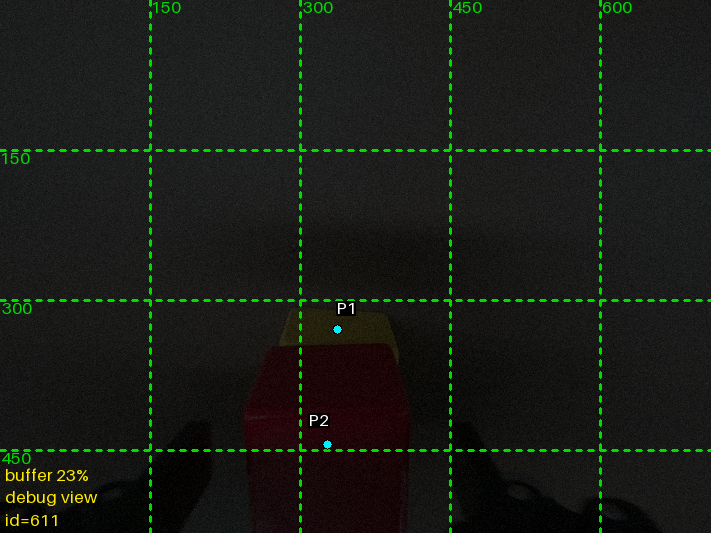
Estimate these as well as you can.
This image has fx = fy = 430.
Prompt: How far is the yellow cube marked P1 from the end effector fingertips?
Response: 4.6 cm.

